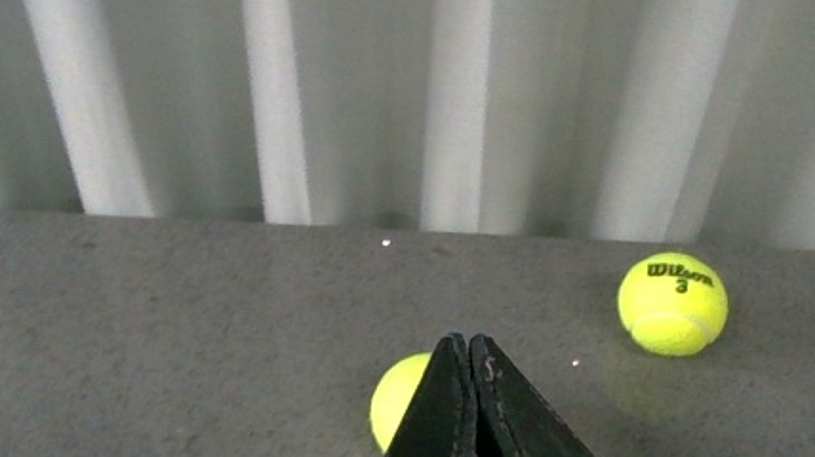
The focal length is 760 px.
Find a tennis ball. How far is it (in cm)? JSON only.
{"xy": [673, 298], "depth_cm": 49.0}
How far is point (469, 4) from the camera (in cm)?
51.0
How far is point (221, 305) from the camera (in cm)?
55.2
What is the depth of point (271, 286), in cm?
57.3
